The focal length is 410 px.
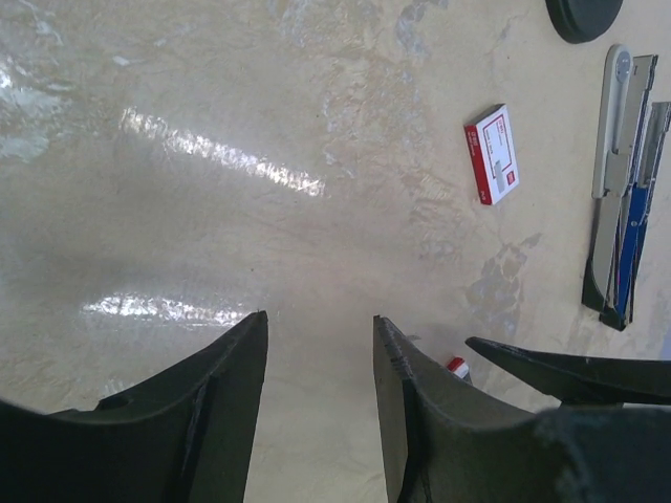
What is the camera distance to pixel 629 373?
0.217m

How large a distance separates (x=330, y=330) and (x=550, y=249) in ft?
0.894

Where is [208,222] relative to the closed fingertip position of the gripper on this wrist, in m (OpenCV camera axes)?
(-0.061, -0.041, 0.061)

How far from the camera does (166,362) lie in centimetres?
21.2

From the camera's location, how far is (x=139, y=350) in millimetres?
203

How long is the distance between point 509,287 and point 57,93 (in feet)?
1.204

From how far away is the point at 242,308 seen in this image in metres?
0.231

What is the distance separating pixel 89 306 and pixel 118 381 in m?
0.042

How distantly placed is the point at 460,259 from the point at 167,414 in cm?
30.0

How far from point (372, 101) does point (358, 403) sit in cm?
21.1

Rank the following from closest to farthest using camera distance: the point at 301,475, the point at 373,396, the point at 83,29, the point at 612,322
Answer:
the point at 83,29 → the point at 301,475 → the point at 373,396 → the point at 612,322

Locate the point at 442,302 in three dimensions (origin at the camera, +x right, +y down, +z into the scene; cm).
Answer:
(8.2, 3.9, 33.4)

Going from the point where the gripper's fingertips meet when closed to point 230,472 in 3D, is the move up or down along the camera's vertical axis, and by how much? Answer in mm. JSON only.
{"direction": "down", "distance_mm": 27}

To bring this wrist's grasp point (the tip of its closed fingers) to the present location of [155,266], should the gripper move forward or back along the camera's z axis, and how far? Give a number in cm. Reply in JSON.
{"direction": "forward", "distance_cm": 5.1}

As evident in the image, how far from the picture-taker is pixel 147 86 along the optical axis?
180 millimetres

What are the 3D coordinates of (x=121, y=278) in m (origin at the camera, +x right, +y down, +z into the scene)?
(-0.104, 0.011, 0.191)

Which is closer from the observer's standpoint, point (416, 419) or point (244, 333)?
point (416, 419)

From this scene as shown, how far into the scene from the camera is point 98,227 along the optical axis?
7.12 inches

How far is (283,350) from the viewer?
0.253 m

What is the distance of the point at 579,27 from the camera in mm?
340

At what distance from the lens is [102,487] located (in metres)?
0.049

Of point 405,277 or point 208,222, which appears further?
point 405,277

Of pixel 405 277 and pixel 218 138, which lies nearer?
pixel 218 138

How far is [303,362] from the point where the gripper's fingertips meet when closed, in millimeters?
125

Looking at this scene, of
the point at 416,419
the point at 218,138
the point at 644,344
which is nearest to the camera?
the point at 416,419

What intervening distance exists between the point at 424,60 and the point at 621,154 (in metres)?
0.284

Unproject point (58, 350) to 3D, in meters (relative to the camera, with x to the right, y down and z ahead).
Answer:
(-0.128, 0.043, 0.182)
